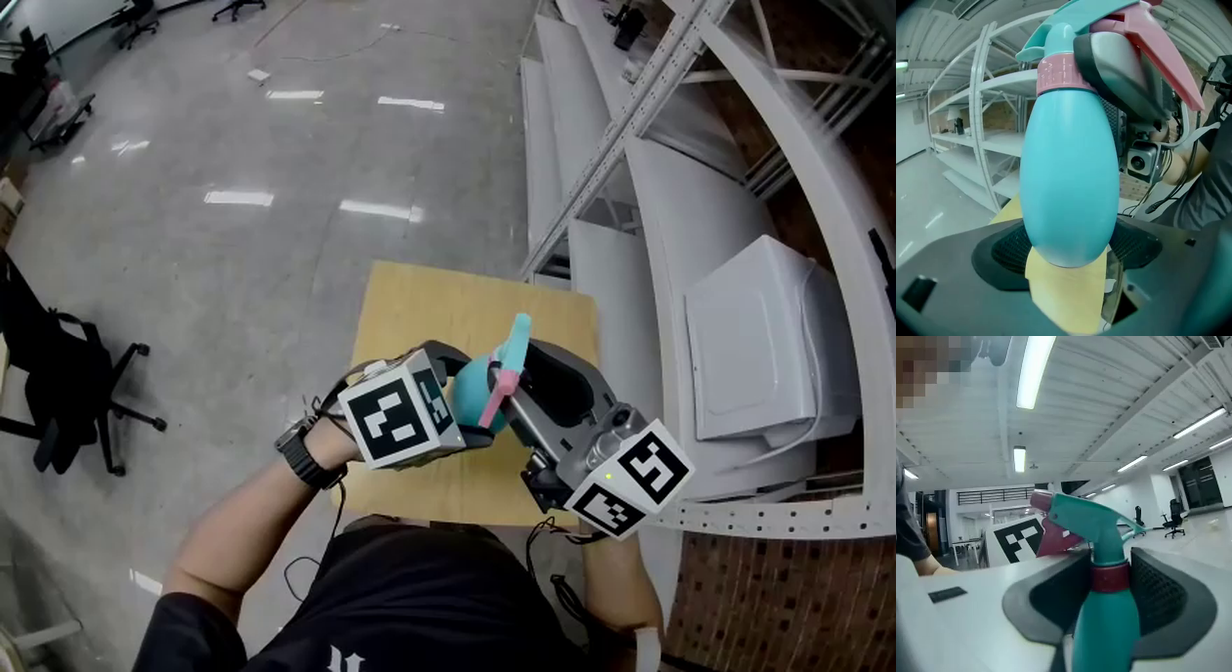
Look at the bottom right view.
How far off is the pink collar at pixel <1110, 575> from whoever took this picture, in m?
0.08
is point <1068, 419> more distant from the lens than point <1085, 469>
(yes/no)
no
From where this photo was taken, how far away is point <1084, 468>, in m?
4.37
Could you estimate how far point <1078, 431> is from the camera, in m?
2.61
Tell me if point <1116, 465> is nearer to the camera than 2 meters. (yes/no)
no
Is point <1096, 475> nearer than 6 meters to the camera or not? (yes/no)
yes
